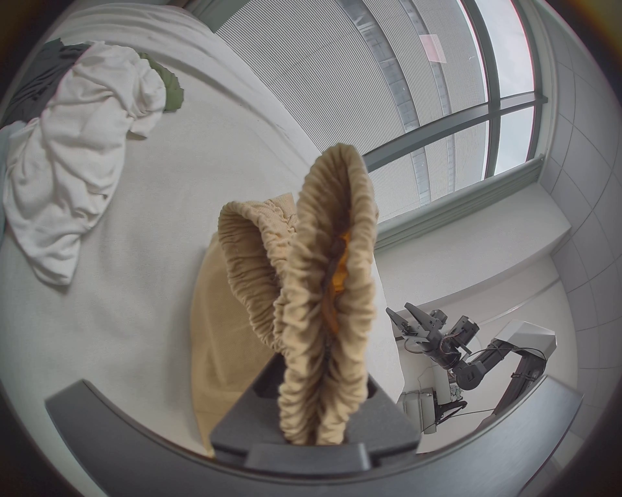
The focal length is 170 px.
Input: Tell me the depth offset from the spot at pixel (x=396, y=197) to the spot at pixel (x=405, y=289). Use metres. Format: JSON
Output: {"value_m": 0.26}
Input: What distance separates the spot at pixel (x=434, y=348) from the camera? Use metres. Format: JSON
Output: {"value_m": 0.27}
Input: Find the depth of the spot at pixel (x=384, y=359). Use metres. Format: JSON
Output: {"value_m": 0.55}
Input: What is the distance between the camera and the spot at pixel (x=417, y=286)? Use metres. Format: JSON
Output: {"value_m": 1.64}
Input: Which one is farther, camera-wise: the spot at pixel (x=418, y=235) or the spot at pixel (x=180, y=259)? Format: JSON
Output: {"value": "spot at pixel (x=418, y=235)"}
Input: Distance of the spot at pixel (x=434, y=348) relative to the spot at pixel (x=418, y=235)? Use metres. Format: JSON
Output: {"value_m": 1.80}
